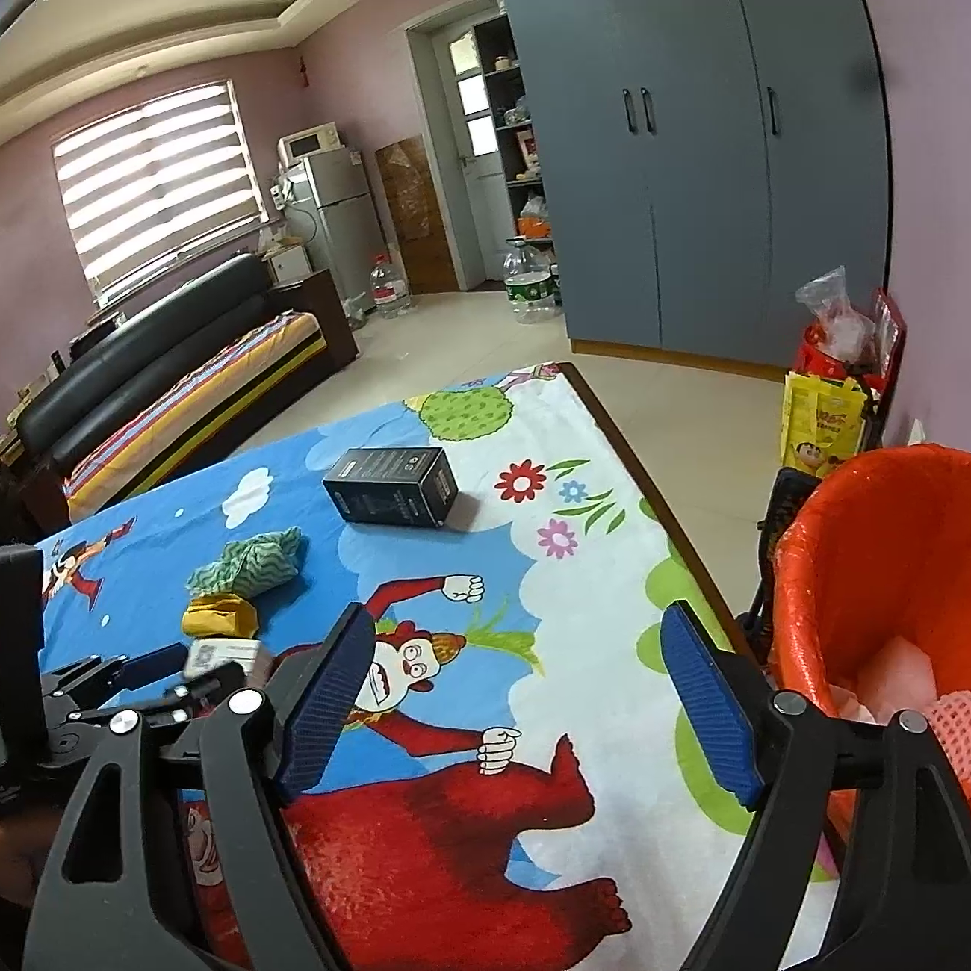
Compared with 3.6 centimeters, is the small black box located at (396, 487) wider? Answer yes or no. Yes
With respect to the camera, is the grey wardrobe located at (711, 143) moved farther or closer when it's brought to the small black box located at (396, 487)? Closer
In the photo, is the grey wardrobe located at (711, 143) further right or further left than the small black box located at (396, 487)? Right
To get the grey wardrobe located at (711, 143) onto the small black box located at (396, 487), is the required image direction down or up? Down
